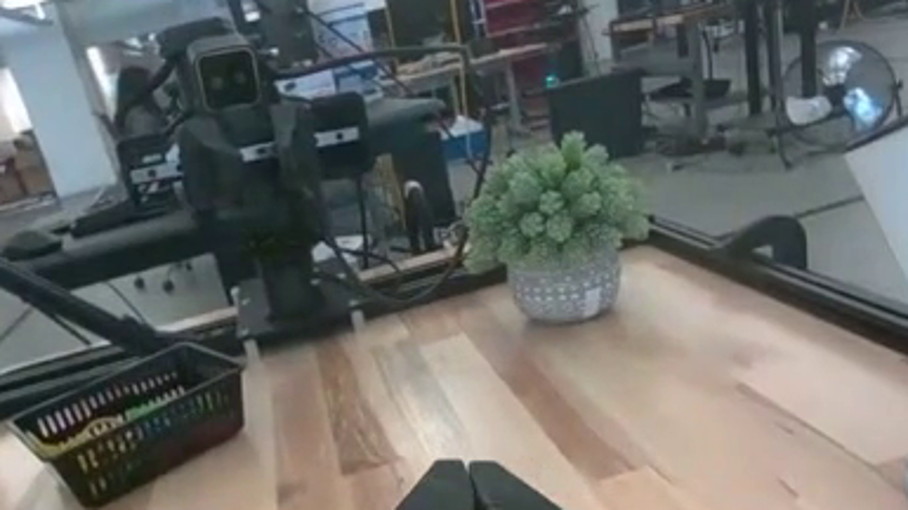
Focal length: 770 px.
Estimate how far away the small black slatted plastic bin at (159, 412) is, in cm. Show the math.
Real size ~ 14.1 cm
Opposite edges: (51, 464), (240, 378)
Apparent size = sqrt((240 - 51)**2 + (464 - 378)**2) = 208 px
Distance = focal length * real size / apparent size = 770 * 14.1 / 208 = 52.2 cm
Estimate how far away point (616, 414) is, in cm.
49.0
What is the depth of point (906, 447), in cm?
39.3
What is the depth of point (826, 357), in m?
0.496
